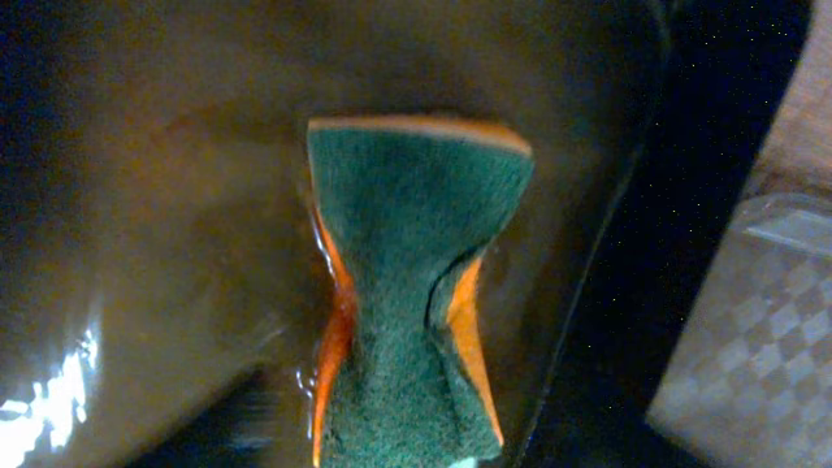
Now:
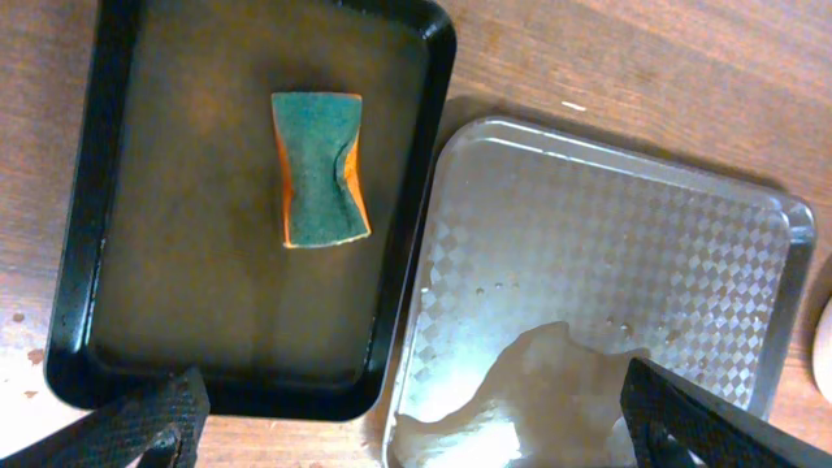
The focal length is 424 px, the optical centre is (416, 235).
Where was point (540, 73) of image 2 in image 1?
out of view
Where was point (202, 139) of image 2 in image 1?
[136, 212]
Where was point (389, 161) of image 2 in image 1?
[547, 271]
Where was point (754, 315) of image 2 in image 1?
out of view
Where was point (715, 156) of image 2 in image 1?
out of view
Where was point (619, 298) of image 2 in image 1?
out of view
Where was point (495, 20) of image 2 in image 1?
out of view
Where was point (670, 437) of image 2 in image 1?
on the gripper
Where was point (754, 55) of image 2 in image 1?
out of view
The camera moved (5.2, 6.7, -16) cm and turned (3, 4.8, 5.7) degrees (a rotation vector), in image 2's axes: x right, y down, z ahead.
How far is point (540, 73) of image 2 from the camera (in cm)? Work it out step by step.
In image 1: out of view, so can't triangulate
Estimated depth: about 32.9 cm
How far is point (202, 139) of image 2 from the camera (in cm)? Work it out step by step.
In image 1: (136, 212)
Lens distortion: small
Corrected for the turn = (136, 212) rotated by (-3, -4.8, -5.7) degrees = (82, 265)
Disparity in y = 265 - 139 = 126 px
Pixels from centre = 265 - 235 = 30 px
Depth = (focal length * move down - pixels from centre * move ahead) / disparity = (424 * 6.7 - 30 * (-16)) / 126 = (2840.8 - (-480)) / 126 = 3320.8 / 126 = 26.4 cm
